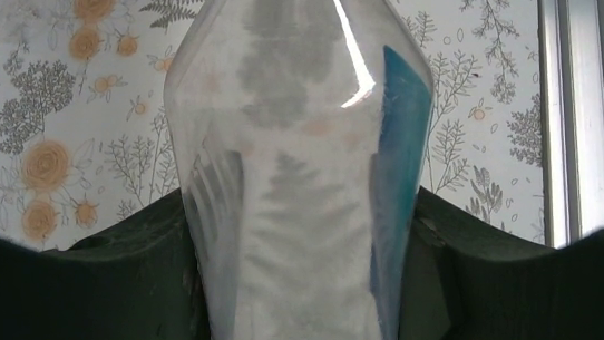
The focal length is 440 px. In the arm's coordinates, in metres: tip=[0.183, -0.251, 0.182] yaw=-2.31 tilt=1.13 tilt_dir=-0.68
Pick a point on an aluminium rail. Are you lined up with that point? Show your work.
Aluminium rail: at (596, 60)
Going straight down, the gripper lands at: (305, 160)
Offset right in the picture ~ 0.197 m
Offset up in the picture ~ 0.097 m
Picture right, in the arm's axes = (cos(yaw), sin(yaw)) = (cos(-2.31), sin(-2.31)) = (-0.674, -0.739)
Picture up, in the arm's axes = (-sin(yaw), cos(yaw)) = (0.739, -0.674)
Move = offset right * picture right + offset up * picture up = 0.197 * (-0.674, -0.739) + 0.097 * (0.739, -0.674) = (-0.061, -0.211) m
Target = tip + move = (0.183, -0.251) + (-0.061, -0.211) = (0.122, -0.462) m
Distance to move = sqrt((-0.061)**2 + (-0.211)**2) = 0.220 m
Lined up (within 0.02 m)? 0.220 >= 0.02, so no
